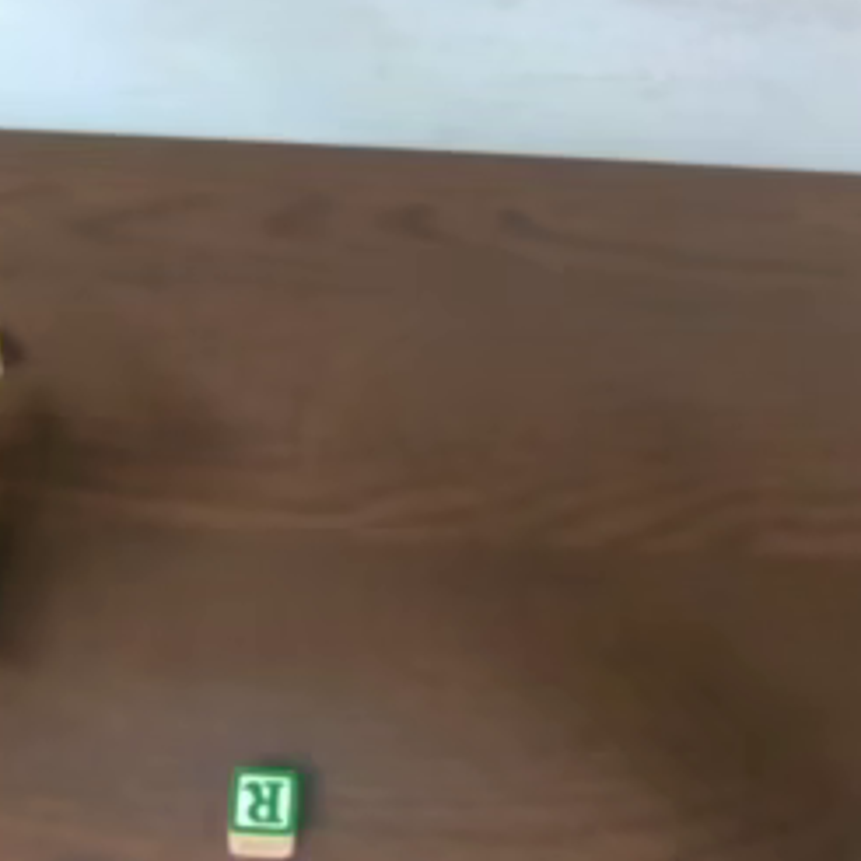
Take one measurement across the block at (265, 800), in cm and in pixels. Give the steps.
Physical size ≈ 3.8 cm
Opposite edges: (261, 855), (268, 767)
Apparent size = sqrt((268 - 261)^2 + (855 - 767)^2) = 88 px
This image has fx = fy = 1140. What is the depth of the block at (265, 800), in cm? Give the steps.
Depth = focal length * physical size / apparent size = 1140 * 3.8 / 88 = 49.2 cm
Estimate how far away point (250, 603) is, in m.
0.609
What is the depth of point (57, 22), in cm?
81.1
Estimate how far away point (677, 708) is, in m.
0.581
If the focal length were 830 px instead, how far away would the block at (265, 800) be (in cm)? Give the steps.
Depth = focal length * physical size / apparent size = 830 * 3.8 / 88 = 35.8 cm
